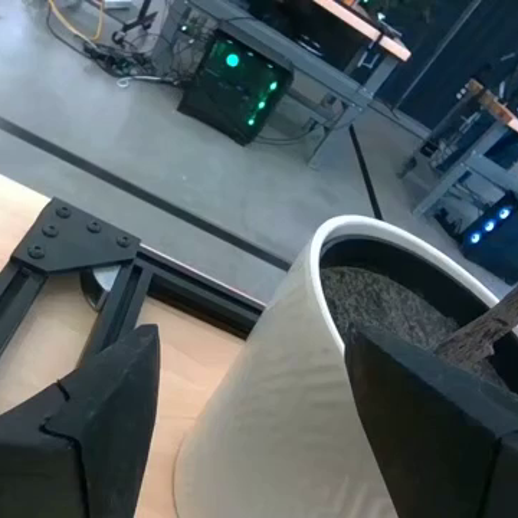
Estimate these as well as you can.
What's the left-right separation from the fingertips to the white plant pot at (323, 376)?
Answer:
0.021 m to the right
